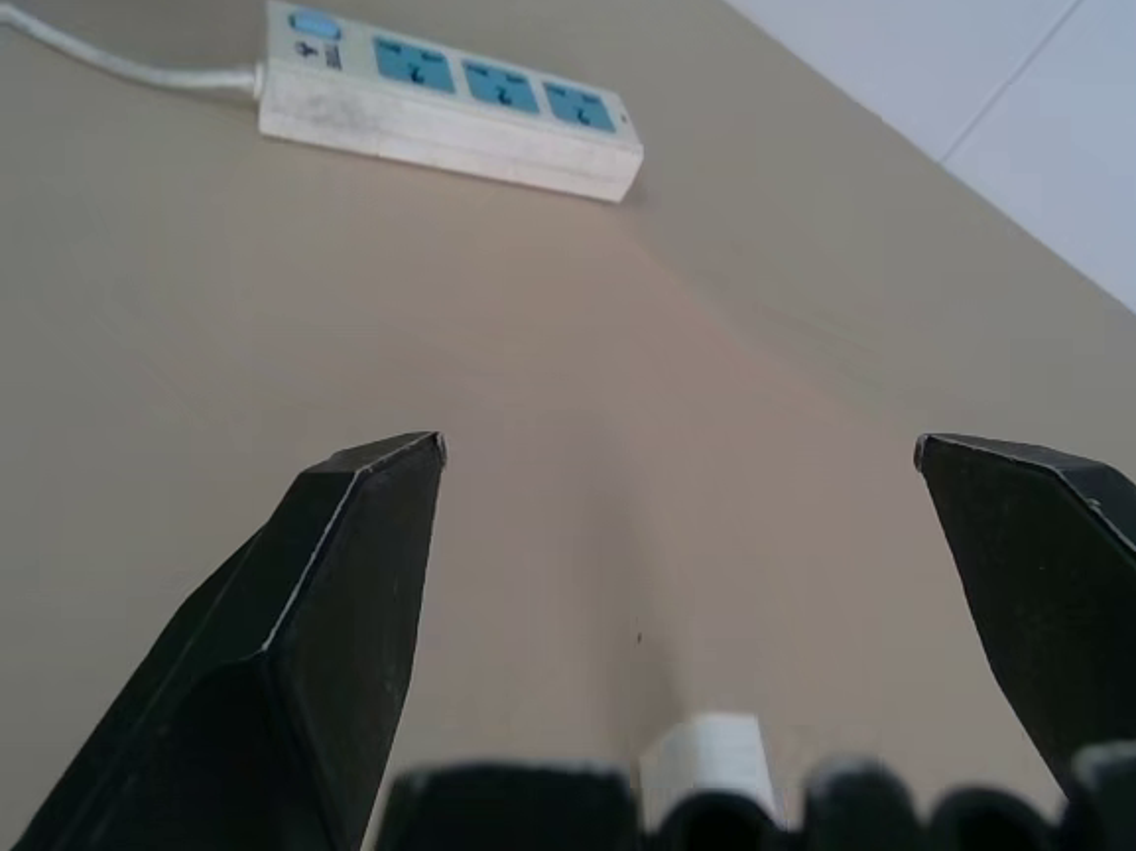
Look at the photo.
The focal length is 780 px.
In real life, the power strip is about eighteen centimetres long.
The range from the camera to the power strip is thirty-three centimetres.
